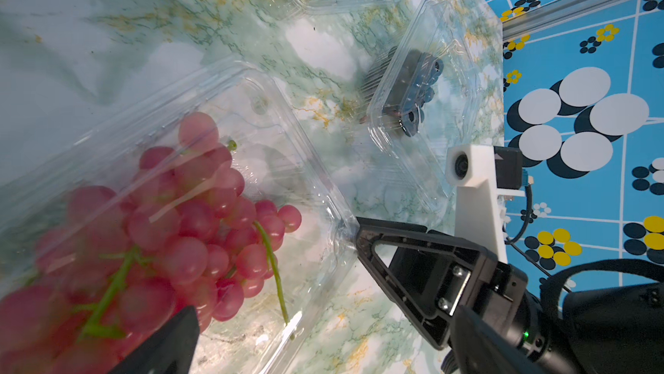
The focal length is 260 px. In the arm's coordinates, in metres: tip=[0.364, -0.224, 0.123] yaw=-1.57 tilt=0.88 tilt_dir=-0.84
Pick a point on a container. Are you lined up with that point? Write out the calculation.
Container: at (41, 237)
Spot straight below the gripper: (212, 262)
Gap right in the image: about -0.080 m
Gap up in the image: about 0.024 m
Image right, in the arm's axes = (cos(yaw), sin(yaw)) = (cos(-1.57), sin(-1.57)) = (0.001, -1.000)
Image up, in the arm's axes = (-sin(yaw), cos(yaw)) = (1.000, 0.001)
Move = gap right * image right + gap up * image up = -0.080 * (0.001, -1.000) + 0.024 * (1.000, 0.001) = (0.024, 0.080) m
Goal = tip + move = (0.364, -0.224) + (0.024, 0.080) = (0.388, -0.144) m
Distance to move = sqrt(0.024^2 + 0.080^2) = 0.084 m
Lined up (within 0.02 m)? 0.084 >= 0.02, so no
